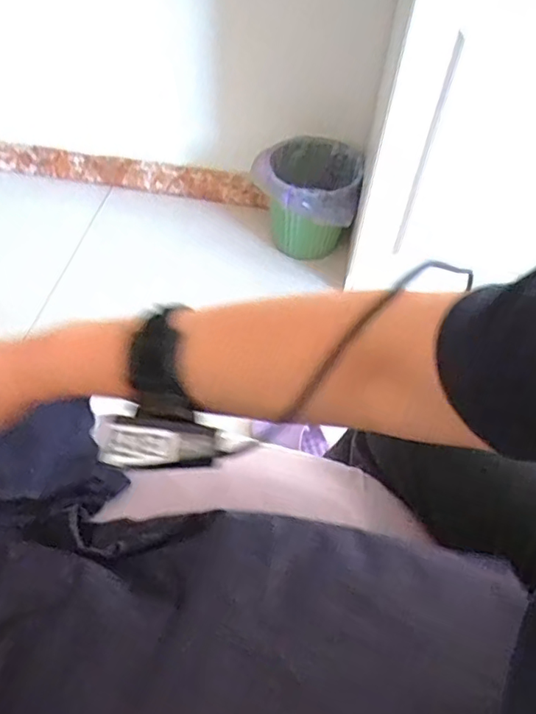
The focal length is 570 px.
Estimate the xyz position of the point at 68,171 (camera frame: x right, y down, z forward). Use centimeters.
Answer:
(-57.3, -53.1, 164.3)

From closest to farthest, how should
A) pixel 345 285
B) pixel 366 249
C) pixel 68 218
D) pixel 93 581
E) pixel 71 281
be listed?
1. pixel 93 581
2. pixel 366 249
3. pixel 345 285
4. pixel 68 218
5. pixel 71 281

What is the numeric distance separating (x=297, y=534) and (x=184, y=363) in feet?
0.741

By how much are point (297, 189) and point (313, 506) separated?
911 millimetres

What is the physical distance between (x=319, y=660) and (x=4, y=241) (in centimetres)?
180.5

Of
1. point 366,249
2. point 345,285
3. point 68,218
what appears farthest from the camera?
point 68,218

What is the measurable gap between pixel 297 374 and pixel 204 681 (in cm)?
24.2

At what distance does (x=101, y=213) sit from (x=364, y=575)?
1.550m

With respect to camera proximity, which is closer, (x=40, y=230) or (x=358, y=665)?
(x=358, y=665)

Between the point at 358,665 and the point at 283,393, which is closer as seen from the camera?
the point at 283,393

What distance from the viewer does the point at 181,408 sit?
0.347 m

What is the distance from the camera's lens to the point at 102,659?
0.417m

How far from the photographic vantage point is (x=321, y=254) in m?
1.519

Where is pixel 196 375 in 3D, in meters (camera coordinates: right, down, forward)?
(-0.043, 0.011, 0.341)

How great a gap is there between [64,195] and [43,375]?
1.537 m

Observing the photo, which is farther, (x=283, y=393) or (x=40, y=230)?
(x=40, y=230)

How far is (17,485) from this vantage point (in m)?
0.536

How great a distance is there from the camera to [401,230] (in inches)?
50.30

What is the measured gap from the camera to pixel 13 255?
6.205ft

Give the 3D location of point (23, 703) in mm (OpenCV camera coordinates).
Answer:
(-171, 243, 402)

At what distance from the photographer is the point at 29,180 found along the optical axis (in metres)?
1.689

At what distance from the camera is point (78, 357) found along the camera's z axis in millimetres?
343

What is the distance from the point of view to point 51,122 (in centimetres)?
198.5
